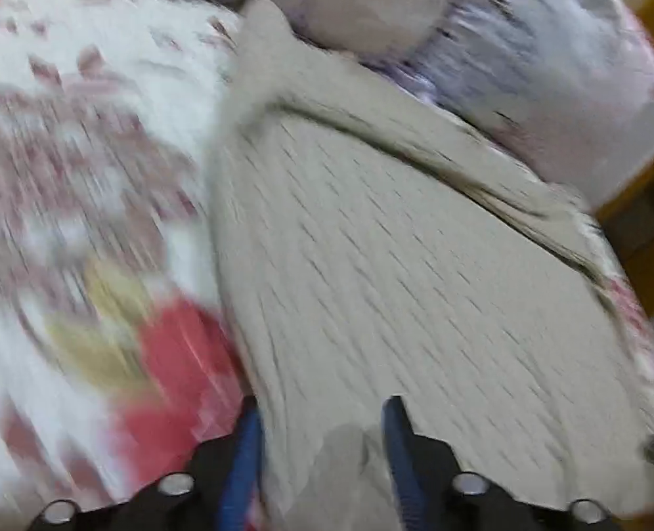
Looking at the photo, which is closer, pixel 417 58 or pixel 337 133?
pixel 337 133

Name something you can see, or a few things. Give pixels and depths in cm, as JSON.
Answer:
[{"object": "floral bedspread", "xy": [0, 198], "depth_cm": 10.1}, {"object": "beige ribbed knit garment", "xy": [414, 276], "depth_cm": 19.1}]

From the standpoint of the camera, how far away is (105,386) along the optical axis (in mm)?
89

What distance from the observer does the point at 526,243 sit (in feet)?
1.083

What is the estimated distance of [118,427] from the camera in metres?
0.084

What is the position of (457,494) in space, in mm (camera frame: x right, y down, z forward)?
(26, 44, 67)

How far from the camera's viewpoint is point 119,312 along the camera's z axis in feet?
0.341

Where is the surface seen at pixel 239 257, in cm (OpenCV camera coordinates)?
(-3.0, -0.3, 13.6)

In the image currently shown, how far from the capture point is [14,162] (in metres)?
0.113

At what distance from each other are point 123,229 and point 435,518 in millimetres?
122

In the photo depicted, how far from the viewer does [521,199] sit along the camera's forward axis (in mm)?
362

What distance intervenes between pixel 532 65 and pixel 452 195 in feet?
0.987

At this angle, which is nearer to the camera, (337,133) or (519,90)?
(337,133)

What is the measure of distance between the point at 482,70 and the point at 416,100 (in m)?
0.109

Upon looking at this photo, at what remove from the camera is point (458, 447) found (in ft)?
0.448

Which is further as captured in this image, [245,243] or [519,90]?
[519,90]

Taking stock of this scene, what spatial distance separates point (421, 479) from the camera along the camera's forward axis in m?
0.076

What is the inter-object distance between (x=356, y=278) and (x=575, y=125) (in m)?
0.516
